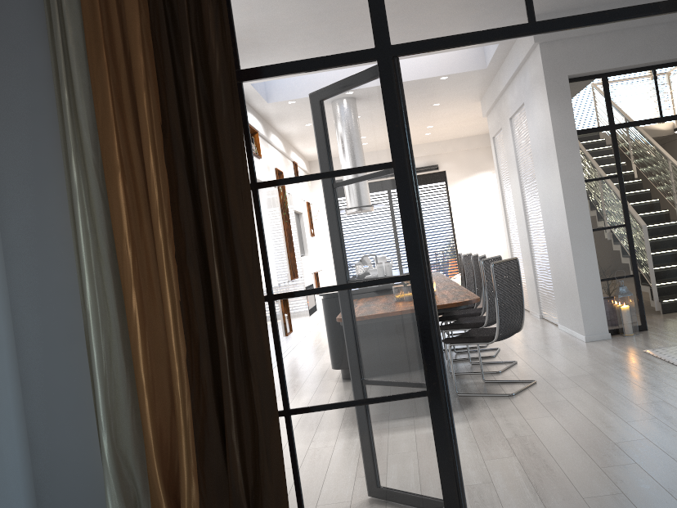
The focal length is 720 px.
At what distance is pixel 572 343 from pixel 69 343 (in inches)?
215

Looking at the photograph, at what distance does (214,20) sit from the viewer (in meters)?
2.97

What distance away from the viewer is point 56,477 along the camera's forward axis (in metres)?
3.17

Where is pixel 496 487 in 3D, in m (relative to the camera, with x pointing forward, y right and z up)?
(3.58, 0.78, -1.15)

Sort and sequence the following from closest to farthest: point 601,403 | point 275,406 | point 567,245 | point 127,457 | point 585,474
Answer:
point 275,406 → point 127,457 → point 585,474 → point 601,403 → point 567,245

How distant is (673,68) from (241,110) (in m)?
5.78

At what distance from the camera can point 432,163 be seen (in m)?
15.7

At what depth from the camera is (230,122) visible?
295 cm

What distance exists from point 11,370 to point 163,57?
1466 mm

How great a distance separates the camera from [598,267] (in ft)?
24.5

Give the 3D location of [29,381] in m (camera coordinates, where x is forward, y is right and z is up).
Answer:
(3.18, -1.33, -0.55)

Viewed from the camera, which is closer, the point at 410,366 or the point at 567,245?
the point at 410,366

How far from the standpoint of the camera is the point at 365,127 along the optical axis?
3269 mm

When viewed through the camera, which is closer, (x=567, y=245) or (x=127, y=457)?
(x=127, y=457)

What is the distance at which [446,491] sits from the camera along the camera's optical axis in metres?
3.25

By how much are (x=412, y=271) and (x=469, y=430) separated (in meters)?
1.86

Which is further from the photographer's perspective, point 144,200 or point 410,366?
point 410,366

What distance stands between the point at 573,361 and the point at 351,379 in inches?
148

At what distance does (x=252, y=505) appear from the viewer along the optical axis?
9.69ft

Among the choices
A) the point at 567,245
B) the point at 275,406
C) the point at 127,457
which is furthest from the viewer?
the point at 567,245

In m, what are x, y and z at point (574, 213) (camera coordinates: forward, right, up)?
(7.28, 2.39, 0.41)

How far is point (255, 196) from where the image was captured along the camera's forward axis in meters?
3.31

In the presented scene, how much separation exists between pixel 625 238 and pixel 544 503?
4.79m
